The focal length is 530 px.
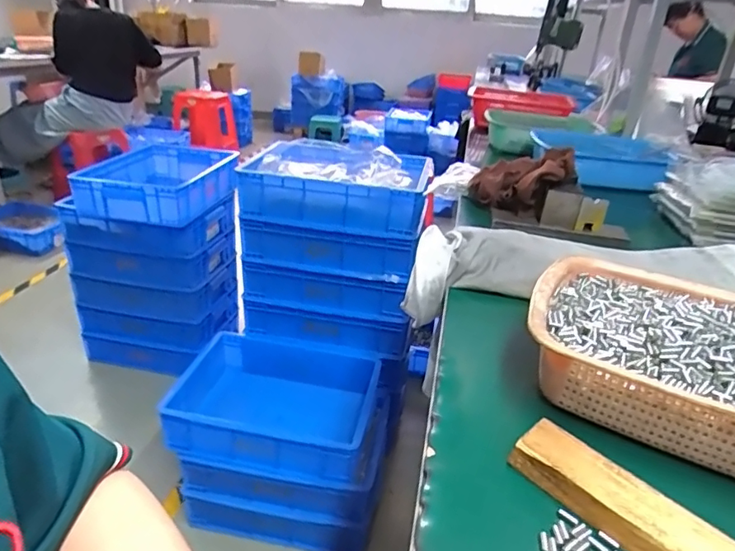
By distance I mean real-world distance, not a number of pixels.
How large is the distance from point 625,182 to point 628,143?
0.15m

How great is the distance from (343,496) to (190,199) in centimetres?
79.8

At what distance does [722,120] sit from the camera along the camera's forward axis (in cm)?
139.4

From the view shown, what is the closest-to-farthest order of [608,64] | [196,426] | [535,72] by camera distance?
[196,426], [608,64], [535,72]

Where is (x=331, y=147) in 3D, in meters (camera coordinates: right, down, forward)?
(-0.091, -0.322, 1.330)

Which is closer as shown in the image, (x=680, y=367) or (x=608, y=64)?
(x=680, y=367)

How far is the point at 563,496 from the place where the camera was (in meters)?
0.36

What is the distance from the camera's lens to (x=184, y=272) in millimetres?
1458

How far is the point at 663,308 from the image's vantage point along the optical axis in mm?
474

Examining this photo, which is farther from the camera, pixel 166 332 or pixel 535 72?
pixel 535 72

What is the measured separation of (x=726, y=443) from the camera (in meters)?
0.37

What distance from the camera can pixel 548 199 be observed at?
81.2 cm

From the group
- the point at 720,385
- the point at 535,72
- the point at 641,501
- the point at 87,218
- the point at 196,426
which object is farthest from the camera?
the point at 535,72

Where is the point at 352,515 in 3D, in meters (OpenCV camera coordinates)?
(-0.030, 0.490, 1.079)

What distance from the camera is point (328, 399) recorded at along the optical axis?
1.25m

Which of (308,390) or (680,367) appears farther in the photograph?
(308,390)

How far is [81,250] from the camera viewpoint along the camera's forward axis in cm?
145.7

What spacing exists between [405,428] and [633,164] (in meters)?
0.91

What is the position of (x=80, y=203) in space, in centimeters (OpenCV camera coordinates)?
(-72.2, -18.1, 133.1)

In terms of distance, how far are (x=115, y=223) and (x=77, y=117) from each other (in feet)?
4.36

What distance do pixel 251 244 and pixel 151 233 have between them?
15.73 inches

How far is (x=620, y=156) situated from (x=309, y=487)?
0.89 metres

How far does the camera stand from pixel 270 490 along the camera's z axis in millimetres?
1069
